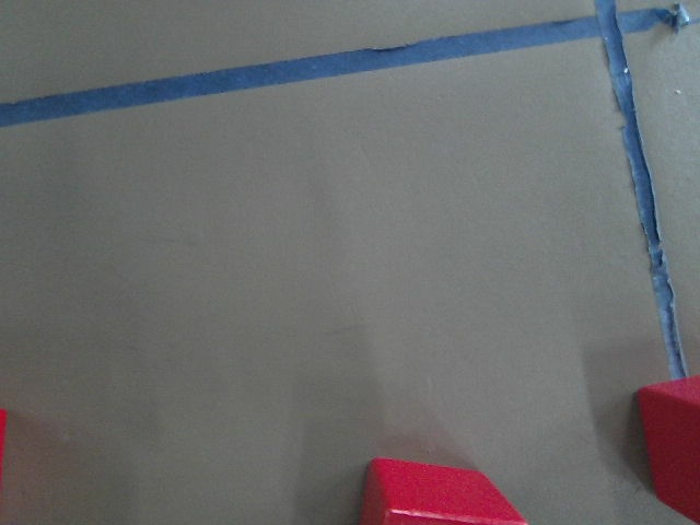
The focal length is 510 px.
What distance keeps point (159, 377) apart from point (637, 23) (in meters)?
0.27

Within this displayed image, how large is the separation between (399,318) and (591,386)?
9.0 centimetres

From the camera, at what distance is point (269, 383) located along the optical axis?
8.47 inches

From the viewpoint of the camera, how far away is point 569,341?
8.80 inches

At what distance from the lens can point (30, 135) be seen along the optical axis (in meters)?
0.21

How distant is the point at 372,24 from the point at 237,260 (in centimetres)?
12.0

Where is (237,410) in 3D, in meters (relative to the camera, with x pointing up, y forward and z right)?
(-0.061, 0.214, -0.047)

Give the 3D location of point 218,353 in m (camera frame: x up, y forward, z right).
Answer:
(-0.037, 0.214, -0.056)

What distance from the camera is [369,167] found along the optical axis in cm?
22.2

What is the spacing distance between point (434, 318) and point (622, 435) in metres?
0.10

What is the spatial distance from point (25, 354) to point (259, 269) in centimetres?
10.2

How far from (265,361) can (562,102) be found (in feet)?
0.57

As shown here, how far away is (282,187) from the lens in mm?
220

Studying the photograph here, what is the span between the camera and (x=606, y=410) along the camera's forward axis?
0.22 m

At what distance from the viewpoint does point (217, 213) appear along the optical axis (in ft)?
0.71

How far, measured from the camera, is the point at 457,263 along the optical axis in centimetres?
22.3

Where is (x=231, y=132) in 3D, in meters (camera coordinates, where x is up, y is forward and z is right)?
(0.057, 0.220, -0.051)

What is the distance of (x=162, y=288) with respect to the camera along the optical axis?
0.704 ft
